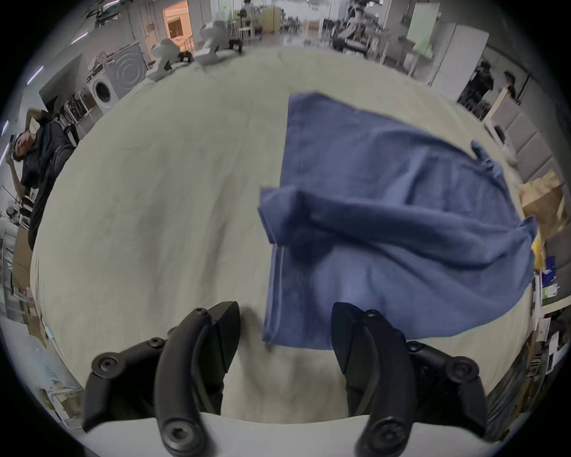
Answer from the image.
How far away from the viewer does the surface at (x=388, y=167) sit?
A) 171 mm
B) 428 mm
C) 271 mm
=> A
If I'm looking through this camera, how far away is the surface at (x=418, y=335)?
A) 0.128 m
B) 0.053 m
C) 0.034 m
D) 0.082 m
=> A
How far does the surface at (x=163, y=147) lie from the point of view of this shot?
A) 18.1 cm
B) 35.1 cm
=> A
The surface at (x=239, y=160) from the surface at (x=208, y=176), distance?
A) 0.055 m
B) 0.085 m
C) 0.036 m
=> C
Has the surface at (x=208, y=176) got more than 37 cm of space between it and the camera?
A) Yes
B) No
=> B
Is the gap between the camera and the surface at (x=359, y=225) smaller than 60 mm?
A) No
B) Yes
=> A
